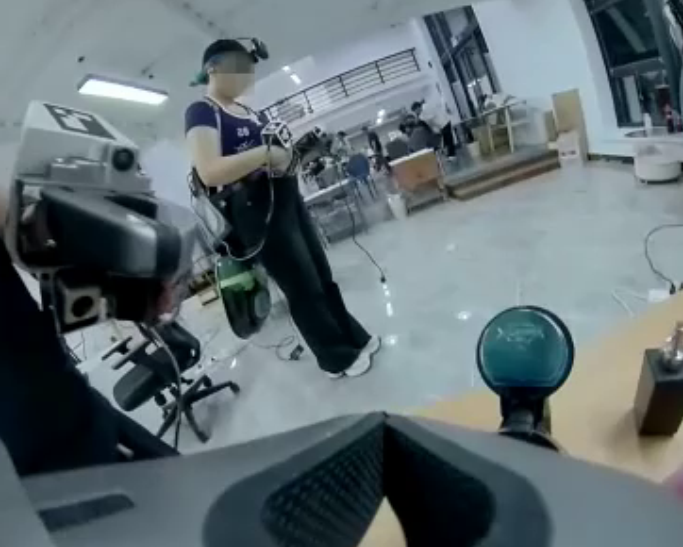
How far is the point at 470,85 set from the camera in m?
3.652

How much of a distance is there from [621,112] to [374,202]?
344.3cm

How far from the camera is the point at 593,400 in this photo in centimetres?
32.4

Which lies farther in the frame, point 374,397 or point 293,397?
point 293,397

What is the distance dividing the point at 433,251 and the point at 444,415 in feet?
6.608

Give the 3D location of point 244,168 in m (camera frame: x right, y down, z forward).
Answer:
(-0.336, -0.352, 0.944)

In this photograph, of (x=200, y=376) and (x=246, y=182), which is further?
(x=200, y=376)

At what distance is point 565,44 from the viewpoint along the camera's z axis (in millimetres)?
2171

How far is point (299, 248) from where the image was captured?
3.970 ft

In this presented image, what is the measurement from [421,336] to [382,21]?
12.590 ft

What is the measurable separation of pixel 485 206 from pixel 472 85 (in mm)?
2411

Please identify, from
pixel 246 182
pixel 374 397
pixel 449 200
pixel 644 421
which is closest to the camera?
pixel 644 421

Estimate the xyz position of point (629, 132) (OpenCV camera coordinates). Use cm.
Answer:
(313.4, -165.8, 202.1)

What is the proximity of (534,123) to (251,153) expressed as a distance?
166.67 inches

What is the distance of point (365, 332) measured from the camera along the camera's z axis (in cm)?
150.1

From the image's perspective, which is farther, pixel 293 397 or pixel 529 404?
pixel 293 397

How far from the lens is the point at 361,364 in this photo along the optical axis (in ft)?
4.550

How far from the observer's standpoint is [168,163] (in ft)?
12.152

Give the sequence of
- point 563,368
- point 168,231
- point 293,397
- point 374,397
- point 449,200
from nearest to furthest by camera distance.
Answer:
point 168,231 < point 563,368 < point 374,397 < point 293,397 < point 449,200

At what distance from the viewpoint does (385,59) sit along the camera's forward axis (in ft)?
11.667

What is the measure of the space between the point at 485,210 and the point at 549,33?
8.275 feet

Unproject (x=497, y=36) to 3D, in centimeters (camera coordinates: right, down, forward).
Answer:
(206.7, -348.0, 302.4)

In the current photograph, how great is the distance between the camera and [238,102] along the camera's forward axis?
104.4 centimetres
